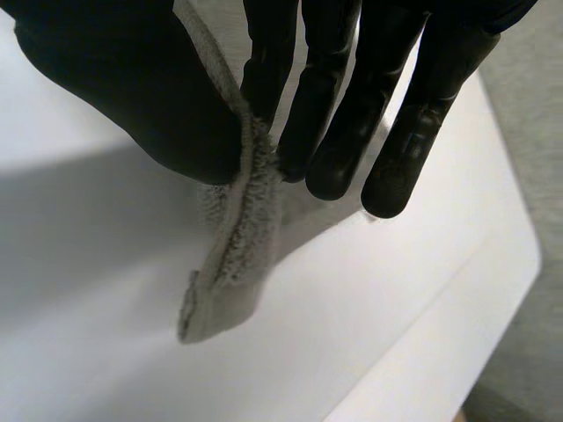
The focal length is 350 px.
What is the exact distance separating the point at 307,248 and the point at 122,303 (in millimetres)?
151

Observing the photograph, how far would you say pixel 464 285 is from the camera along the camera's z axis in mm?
447

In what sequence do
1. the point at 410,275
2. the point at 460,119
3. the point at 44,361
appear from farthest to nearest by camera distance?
the point at 460,119
the point at 410,275
the point at 44,361

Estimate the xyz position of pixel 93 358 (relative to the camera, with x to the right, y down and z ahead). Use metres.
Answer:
(-0.103, 0.084, 0.192)

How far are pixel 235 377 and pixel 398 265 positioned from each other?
21.1cm

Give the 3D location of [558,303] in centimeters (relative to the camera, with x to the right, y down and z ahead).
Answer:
(53.7, 18.4, 65.8)

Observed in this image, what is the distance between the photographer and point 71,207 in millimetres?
198

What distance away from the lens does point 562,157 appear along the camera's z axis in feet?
1.905

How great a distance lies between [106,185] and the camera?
0.692 feet

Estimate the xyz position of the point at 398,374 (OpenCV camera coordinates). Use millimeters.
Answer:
(119, 165, 340)

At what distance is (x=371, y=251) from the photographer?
1.134 ft

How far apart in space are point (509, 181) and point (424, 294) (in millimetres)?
369

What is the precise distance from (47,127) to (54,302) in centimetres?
9.9

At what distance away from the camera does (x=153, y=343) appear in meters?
0.211

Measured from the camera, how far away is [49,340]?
182 millimetres

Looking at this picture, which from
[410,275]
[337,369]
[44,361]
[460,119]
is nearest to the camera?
[44,361]

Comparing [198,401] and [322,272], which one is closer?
[198,401]

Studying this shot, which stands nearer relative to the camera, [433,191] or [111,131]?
[111,131]

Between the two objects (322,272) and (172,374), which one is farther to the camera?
(322,272)

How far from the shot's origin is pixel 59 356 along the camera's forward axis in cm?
18.3

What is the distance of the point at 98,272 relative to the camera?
0.657 ft

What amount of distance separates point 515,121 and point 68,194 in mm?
698

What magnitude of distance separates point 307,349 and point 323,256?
78 mm
